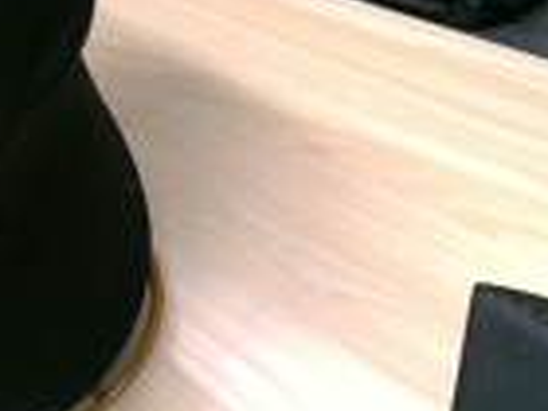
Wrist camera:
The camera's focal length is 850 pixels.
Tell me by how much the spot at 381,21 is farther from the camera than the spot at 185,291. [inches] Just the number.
4.7
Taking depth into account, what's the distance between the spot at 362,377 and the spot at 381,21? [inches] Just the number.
9.4
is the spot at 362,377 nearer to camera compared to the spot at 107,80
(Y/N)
Y
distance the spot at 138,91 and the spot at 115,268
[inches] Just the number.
7.6
